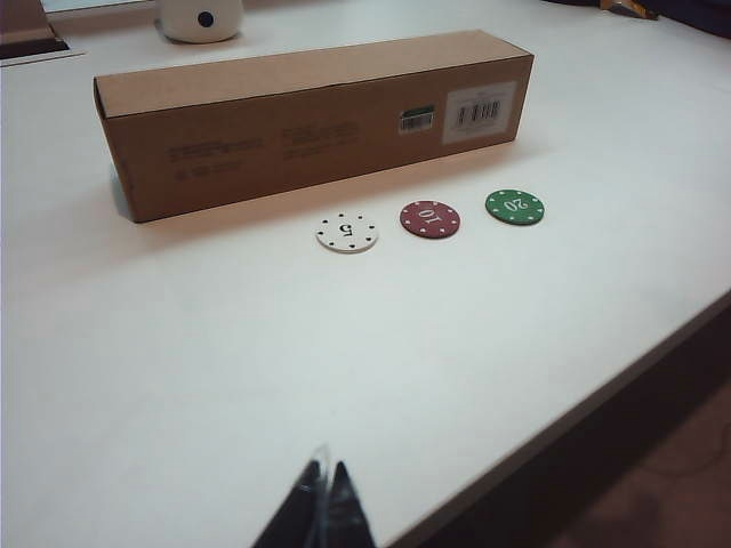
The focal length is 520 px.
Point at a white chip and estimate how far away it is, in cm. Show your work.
Position in the image: (344, 233)
Edge pixels: (315, 232), (377, 232)
Apparent size = 377 - 315 = 62 px
Actual size: about 3.8 cm
Distance = focal length * actual size / apparent size = 520 * 3.8 / 62 = 31.9 cm
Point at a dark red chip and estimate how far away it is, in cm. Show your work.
Position in the image: (427, 219)
Edge pixels: (400, 219), (459, 219)
Apparent size = 459 - 400 = 59 px
Actual size: about 3.8 cm
Distance = focal length * actual size / apparent size = 520 * 3.8 / 59 = 33.5 cm
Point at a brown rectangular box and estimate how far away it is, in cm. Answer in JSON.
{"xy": [211, 134], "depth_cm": 30.2}
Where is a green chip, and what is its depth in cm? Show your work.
Position in the image: (511, 206)
Edge pixels: (486, 207), (543, 207)
Apparent size = 543 - 486 = 57 px
Actual size: about 3.8 cm
Distance = focal length * actual size / apparent size = 520 * 3.8 / 57 = 34.7 cm
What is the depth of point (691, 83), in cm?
53.0
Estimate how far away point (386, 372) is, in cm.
23.9
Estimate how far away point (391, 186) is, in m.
0.359
